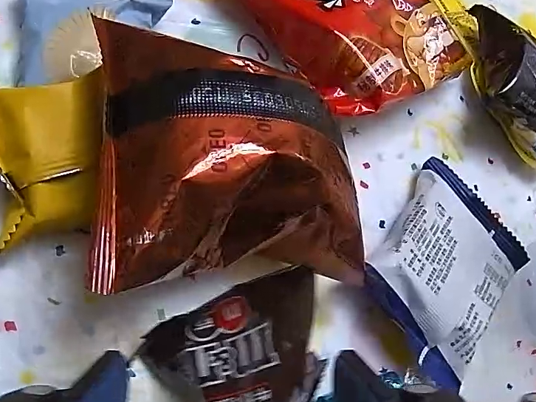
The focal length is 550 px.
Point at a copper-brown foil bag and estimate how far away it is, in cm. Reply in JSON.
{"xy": [223, 160], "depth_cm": 13.6}
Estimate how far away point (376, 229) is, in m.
0.219
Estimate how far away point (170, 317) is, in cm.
17.9
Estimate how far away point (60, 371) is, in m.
0.162
